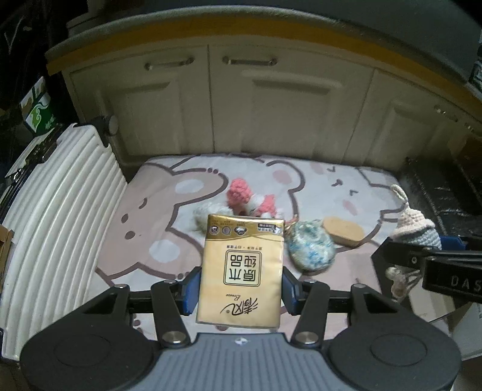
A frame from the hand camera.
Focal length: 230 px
What is the 3D position of the pink crocheted toy relative to the camera, given as x, y, z in centimetres with axes x right, y down, z forward? -> (-0.2, -3.5, 40.9)
pos of the yellow tissue pack relative to cam, x right, y down, z forward, in centimetres -> (-0.1, 4.0, 12.3)
